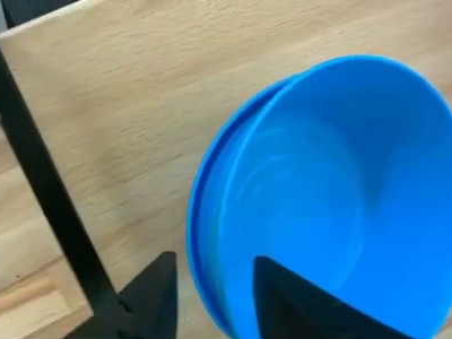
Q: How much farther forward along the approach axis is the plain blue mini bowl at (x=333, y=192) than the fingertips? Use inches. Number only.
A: 2.3
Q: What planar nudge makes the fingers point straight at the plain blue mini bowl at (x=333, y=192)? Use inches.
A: right: 2.2 and up: 0.2
